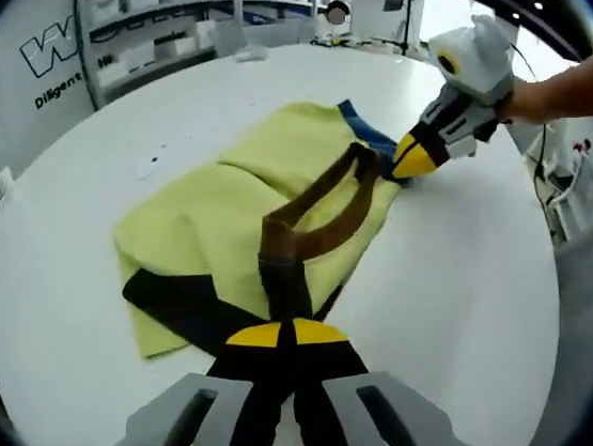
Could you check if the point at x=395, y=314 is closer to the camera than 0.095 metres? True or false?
false
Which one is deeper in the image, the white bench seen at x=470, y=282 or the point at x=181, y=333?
the white bench seen at x=470, y=282
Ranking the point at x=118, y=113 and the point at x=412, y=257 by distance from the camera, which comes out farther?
the point at x=118, y=113
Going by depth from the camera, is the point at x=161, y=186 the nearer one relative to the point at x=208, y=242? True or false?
false
